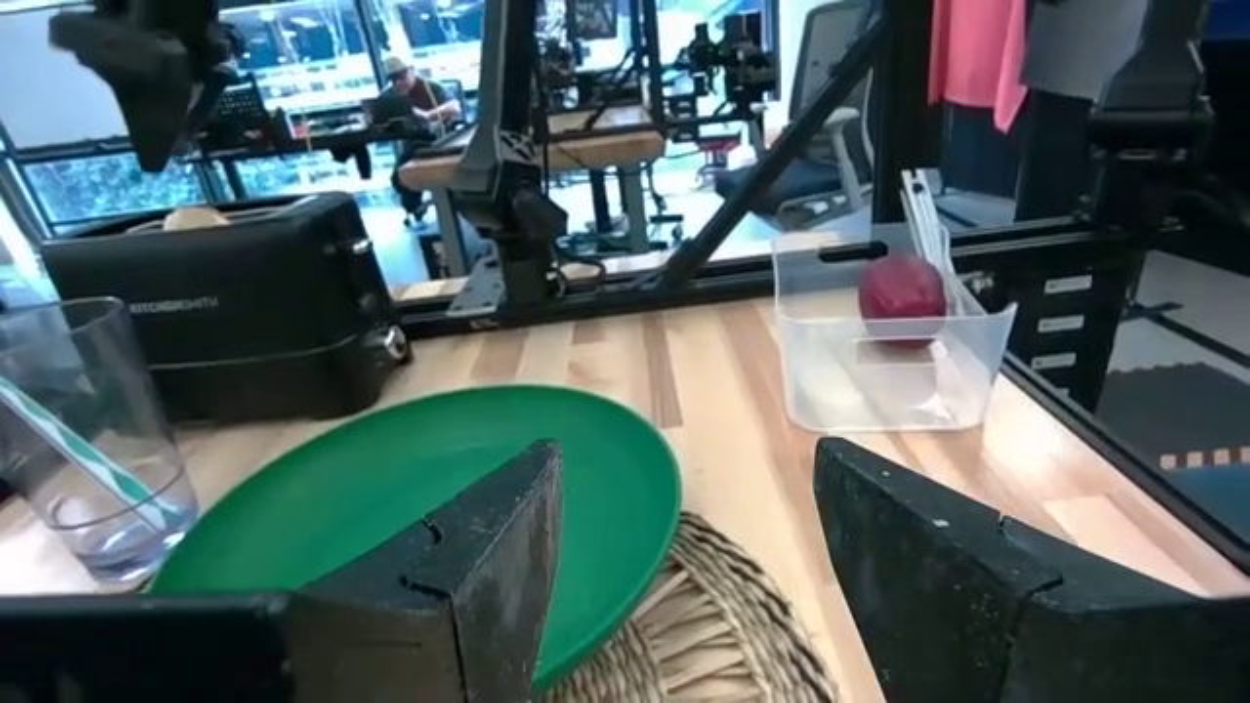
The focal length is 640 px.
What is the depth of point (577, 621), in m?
0.276
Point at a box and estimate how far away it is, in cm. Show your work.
Location: (866, 387)
Opposite edges: (778, 331), (1010, 324)
Size in pixels = √((1010 − 778)² + (331 − 324)²) = 232 px
Real size ≈ 13.2 cm
Distance from the camera = focal length × real size ÷ size in pixels = 640 × 13.2 ÷ 232 = 36.4 cm
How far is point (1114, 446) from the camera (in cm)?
36.7
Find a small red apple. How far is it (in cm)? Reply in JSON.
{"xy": [901, 284], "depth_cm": 48.1}
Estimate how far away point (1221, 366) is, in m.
1.972
